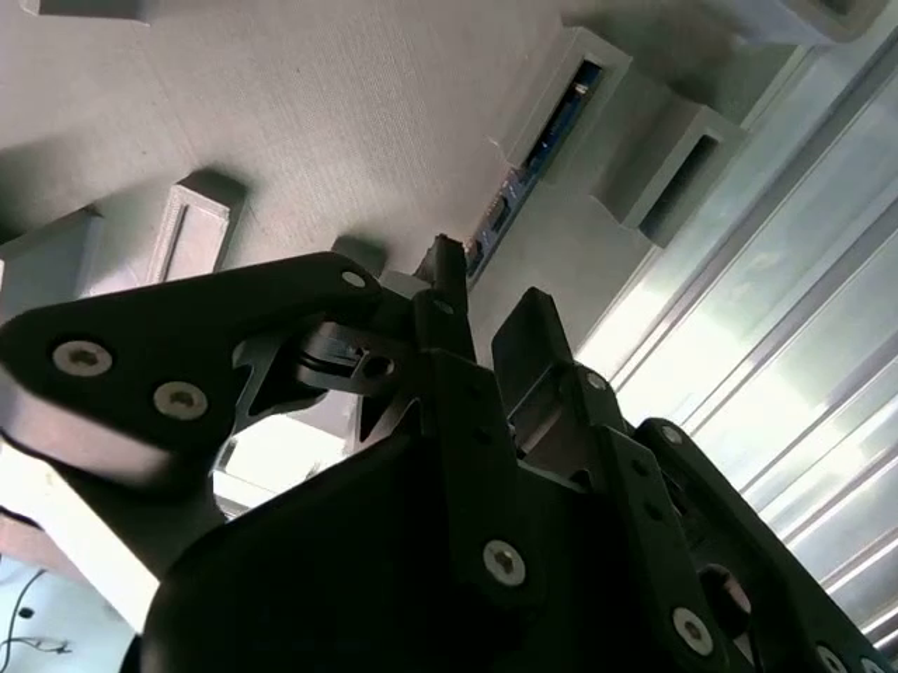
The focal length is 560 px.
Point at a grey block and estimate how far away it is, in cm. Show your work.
Pixel: (201, 218)
Opposite edges: (162, 223), (227, 240)
Size in the image = sqrt((227 - 162)**2 + (240 - 223)**2) = 67 px
Real size ~ 1.9 cm
Depth = focal length * real size / size in the image = 560 * 1.9 / 67 = 15.9 cm
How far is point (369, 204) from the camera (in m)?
0.170
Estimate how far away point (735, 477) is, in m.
0.230
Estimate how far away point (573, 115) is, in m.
0.134
